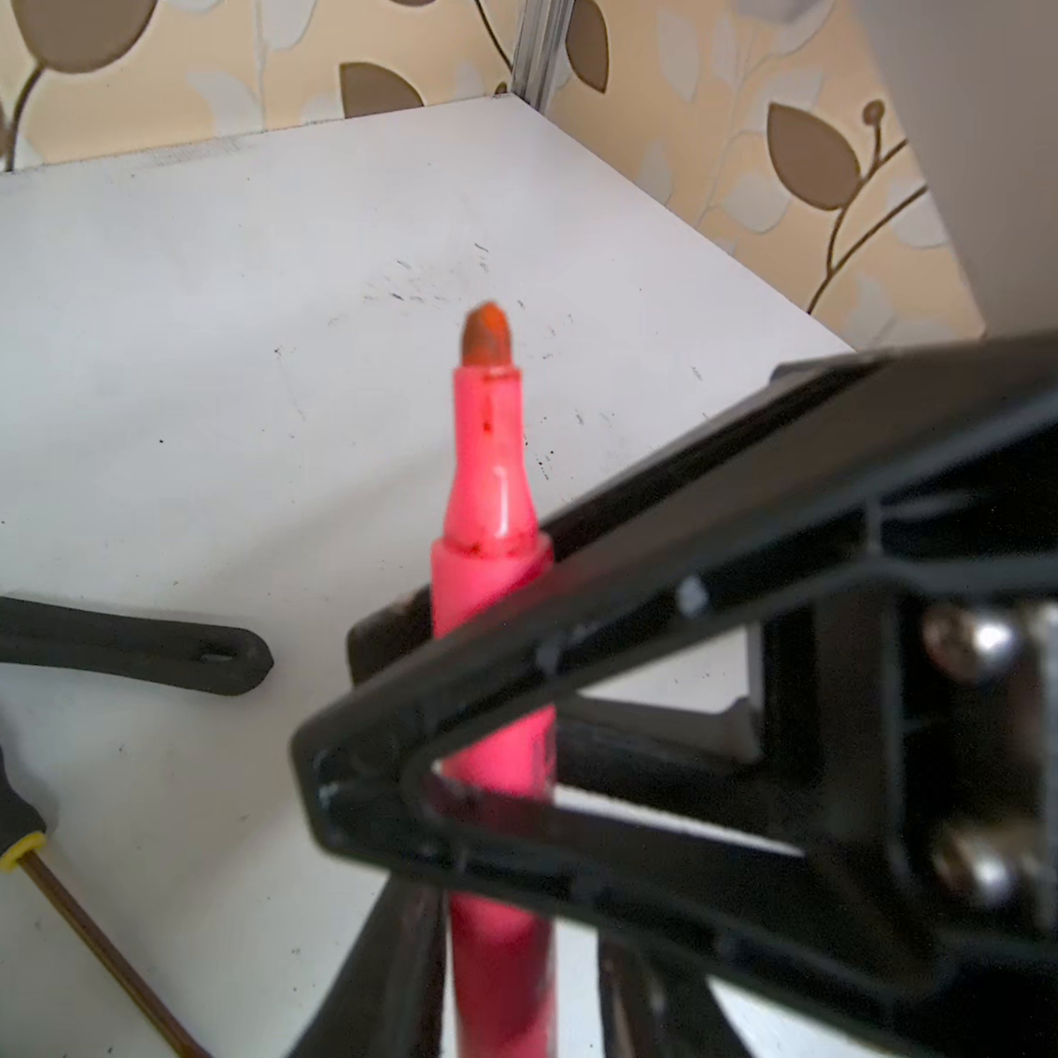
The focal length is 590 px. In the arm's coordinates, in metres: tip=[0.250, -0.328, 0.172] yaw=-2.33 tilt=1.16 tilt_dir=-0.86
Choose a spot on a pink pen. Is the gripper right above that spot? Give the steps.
Pink pen: pixel (494, 548)
Going straight down, the gripper lands at: (521, 870)
Gap right in the picture ≈ -0.015 m
Gap up in the picture ≈ 0.020 m
Picture right, in the arm's axes = (cos(yaw), sin(yaw)) = (cos(-2.33), sin(-2.33)) = (-0.688, -0.725)
Picture up, in the arm's axes = (-sin(yaw), cos(yaw)) = (0.725, -0.688)
Move = gap right × picture right + gap up × picture up = -0.015 × (-0.688, -0.725) + 0.020 × (0.725, -0.688) = (0.025, -0.003) m
New position = tip + move = (0.250, -0.328) + (0.025, -0.003) = (0.275, -0.331) m
Length of the move = √(0.025² + (-0.003)²) = 0.025 m
Lined up (within 0.02 m)? 0.025 ≥ 0.02, so no
